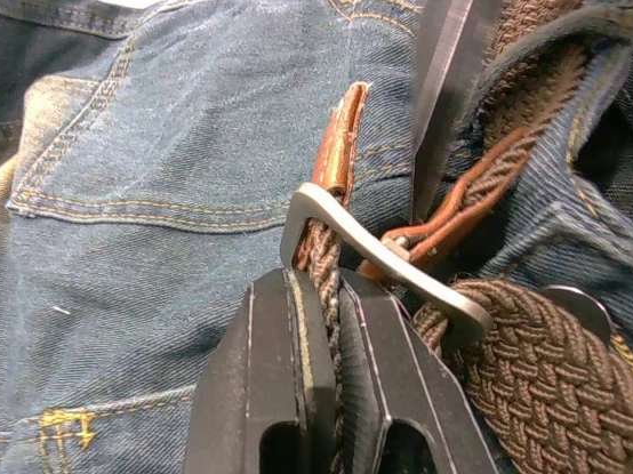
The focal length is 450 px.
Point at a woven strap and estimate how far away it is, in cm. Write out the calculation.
Location: (561, 403)
Edges: (502, 446), (626, 364)
Apparent span = √((626 − 502)² + (446 − 364)²) = 149 px
True span ≈ 2.7 cm
Distance = focal length × true span ÷ apparent span = 450 × 2.7 ÷ 149 = 8.2 cm
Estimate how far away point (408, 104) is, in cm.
11.4
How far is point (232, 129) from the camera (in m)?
0.166
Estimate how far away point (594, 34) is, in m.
0.095
